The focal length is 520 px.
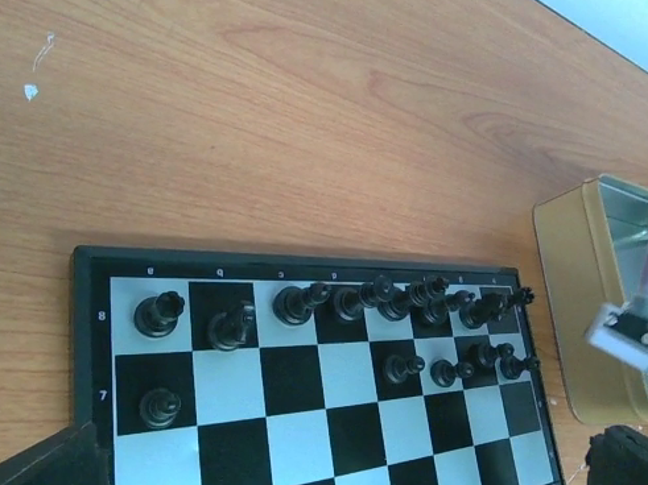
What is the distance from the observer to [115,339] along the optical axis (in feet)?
0.687

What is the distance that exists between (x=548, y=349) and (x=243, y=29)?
305mm

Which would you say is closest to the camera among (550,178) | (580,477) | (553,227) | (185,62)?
(185,62)

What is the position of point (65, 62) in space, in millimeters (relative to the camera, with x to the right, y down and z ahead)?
(-125, -87, 258)

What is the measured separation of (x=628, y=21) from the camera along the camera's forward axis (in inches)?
24.17

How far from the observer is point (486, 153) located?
0.414 m

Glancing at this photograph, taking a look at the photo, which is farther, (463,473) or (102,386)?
(463,473)

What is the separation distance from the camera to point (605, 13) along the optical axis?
60.4 cm

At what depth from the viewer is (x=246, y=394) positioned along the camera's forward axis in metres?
0.229

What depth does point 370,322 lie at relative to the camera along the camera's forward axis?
0.277 meters

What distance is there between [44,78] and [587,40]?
0.569m

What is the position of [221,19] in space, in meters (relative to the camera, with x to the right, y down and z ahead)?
(-0.061, -0.134, 0.318)

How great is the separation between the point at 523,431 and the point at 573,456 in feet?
0.243

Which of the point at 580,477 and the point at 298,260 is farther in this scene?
the point at 580,477

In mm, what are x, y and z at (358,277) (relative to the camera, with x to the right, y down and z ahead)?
(19, 19, 284)

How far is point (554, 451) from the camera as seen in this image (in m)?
0.321

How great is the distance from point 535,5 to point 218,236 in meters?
0.460

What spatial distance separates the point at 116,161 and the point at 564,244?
0.316 metres

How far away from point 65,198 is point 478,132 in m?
0.308

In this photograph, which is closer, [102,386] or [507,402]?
[102,386]

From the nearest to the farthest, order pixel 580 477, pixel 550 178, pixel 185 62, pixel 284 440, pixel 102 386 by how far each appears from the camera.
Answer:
pixel 102 386 → pixel 284 440 → pixel 185 62 → pixel 580 477 → pixel 550 178

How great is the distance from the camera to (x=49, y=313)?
21.6 cm

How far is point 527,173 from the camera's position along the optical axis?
434 millimetres
